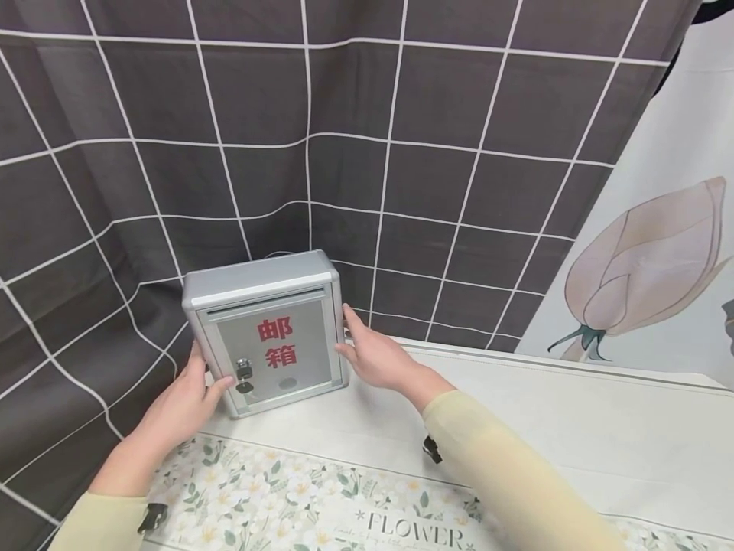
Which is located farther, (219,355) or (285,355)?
(285,355)

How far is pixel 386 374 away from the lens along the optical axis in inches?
19.20

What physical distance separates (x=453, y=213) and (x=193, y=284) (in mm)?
401

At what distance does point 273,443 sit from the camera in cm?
57.6

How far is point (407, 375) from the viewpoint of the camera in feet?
1.565

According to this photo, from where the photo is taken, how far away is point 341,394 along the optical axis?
2.162 ft

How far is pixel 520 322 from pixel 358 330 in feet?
1.101

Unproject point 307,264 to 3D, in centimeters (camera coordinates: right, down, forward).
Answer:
(-9.0, -1.8, 53.5)

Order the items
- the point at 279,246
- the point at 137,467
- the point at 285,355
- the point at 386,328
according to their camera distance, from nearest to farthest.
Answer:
1. the point at 137,467
2. the point at 285,355
3. the point at 279,246
4. the point at 386,328

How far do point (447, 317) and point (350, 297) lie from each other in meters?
0.198

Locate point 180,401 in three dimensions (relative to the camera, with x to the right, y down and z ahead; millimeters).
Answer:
(-243, 182, 467)

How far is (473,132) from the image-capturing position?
485 mm

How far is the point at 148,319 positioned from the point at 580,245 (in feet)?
2.358

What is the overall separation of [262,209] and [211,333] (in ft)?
0.738

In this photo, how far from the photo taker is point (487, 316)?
27.05 inches

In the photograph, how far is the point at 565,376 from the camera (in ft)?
2.260

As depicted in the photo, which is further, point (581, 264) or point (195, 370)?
point (581, 264)

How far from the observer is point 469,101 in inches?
18.11

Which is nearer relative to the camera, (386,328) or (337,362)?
(337,362)

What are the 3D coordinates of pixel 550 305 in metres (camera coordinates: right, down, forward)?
(0.328, 0.059, 0.643)

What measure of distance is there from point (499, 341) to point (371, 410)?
30.1 centimetres

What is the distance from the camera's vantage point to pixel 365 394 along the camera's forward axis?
2.160 feet

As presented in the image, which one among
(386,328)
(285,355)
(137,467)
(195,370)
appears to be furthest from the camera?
(386,328)
